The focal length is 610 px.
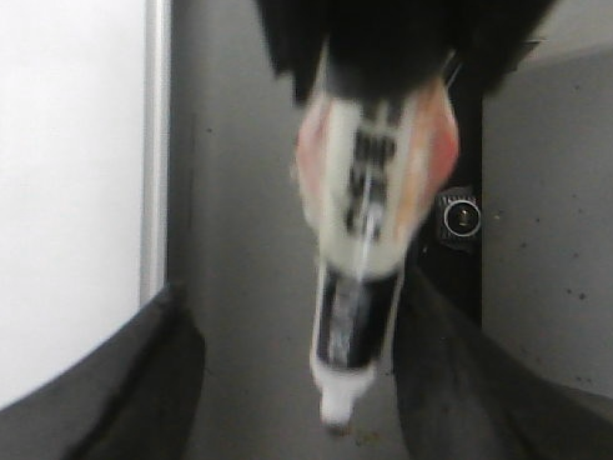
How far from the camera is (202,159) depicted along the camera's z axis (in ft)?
3.04

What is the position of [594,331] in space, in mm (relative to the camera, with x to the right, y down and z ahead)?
(252, 88, 552)

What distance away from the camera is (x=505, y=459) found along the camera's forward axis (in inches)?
2.84

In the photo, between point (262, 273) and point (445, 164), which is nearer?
point (445, 164)

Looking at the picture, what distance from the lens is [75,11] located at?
325 millimetres

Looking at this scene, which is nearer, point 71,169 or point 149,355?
point 149,355

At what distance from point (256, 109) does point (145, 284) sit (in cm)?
59.4

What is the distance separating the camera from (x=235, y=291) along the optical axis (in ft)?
3.02

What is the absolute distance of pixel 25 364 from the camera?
32.1cm

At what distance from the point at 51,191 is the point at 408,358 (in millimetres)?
261

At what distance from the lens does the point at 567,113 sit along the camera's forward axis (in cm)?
59.0

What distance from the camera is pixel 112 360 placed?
0.08 m

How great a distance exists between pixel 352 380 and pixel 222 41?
875mm

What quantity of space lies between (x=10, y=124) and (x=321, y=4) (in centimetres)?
27.3

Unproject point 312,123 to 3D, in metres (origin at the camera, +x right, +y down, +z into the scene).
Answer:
(0.001, -0.015, 0.088)

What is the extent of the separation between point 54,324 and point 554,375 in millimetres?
478

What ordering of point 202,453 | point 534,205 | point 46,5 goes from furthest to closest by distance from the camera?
point 202,453, point 534,205, point 46,5

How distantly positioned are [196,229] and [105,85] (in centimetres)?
59.0

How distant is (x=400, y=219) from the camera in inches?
3.49

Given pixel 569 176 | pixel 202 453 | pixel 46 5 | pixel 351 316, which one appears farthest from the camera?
pixel 202 453

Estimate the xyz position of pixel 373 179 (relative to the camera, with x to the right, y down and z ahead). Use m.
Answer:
(0.009, -0.007, 0.085)

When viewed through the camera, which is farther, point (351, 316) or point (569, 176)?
point (569, 176)

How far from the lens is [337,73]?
80 millimetres
